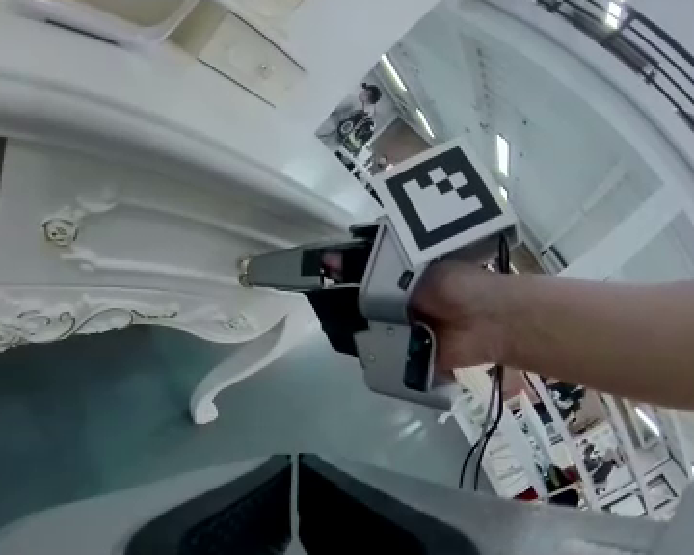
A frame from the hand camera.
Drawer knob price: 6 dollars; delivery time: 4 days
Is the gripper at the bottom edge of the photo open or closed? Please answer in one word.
Closed
Please give distance of the curved table leg located at (222, 382) from the spot at (484, 270). I need it in centimeters. No need to be exact. Answer in a sentence.
That's roughly 64 cm.
the spot at (270, 301) further than 50 cm from cam
(yes/no)
No.
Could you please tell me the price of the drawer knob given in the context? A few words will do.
6 dollars
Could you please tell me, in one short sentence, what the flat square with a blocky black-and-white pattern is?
It is a printed fiducial marker attached to the hand-held device.
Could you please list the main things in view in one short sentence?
There is an ornate white piece of furniture, a hand holding a gripper device with a black-and-white marker, some cables, and a room with ceiling lights.
Let me know the depth of the spot at (511, 507). I need it in centimeters. No need to be exact. Answer in a sentence.
It's roughly 6 cm from the lens.
The curved table leg located at (222, 382) or the spot at (132, 297): which one is nearer the camera? Tell me briefly.
The spot at (132, 297).
